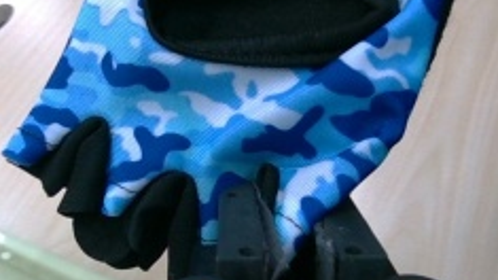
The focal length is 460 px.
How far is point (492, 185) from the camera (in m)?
0.223
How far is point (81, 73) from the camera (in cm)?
9.7
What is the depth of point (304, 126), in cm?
8.8
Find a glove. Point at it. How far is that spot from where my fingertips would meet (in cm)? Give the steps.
Where the fingertips would meet: at (283, 217), depth ≈ 11.4 cm
Glove: at (242, 66), depth ≈ 9.0 cm
Forward = object depth - fingertip depth = 9.0 - 11.4 = -2.4 cm
Right of the fingertips ≈ -1.0 cm
Down from the fingertips ≈ -3.1 cm
Total distance = sqrt(forward^2 + right^2 + down^2) = sqrt((-2.4)^2 + (-1.0)^2 + (-3.1)^2) = 4.0 cm
